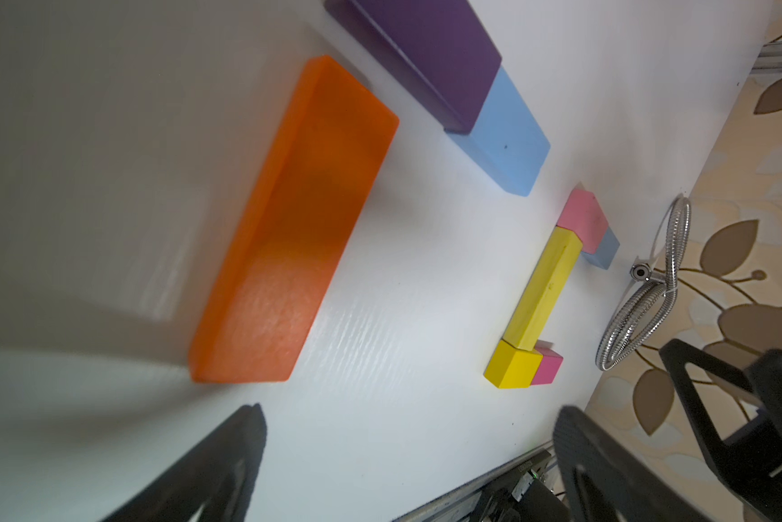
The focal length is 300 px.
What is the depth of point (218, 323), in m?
0.082
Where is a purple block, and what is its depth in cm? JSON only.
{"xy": [415, 24], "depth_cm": 8.7}
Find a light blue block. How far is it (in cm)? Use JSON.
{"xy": [601, 258], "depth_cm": 27.2}
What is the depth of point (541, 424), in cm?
38.5
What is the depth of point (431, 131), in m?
0.121
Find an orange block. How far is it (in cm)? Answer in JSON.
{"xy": [337, 129], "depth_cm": 8.5}
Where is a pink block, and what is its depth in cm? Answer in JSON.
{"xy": [547, 371], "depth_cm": 27.7}
